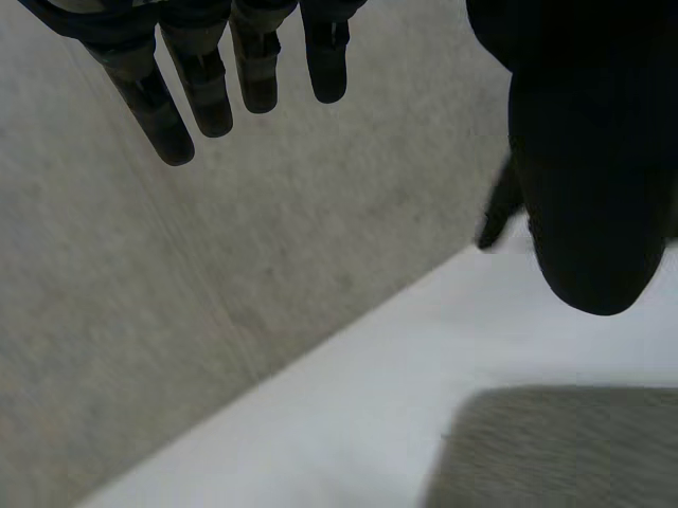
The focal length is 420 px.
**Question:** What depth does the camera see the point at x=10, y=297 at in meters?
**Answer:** About 0.532 meters from the camera.

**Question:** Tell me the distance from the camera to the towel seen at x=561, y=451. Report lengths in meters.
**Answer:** 0.273 meters, roughly.

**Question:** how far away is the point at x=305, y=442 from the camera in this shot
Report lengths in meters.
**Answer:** 0.428 meters from the camera.

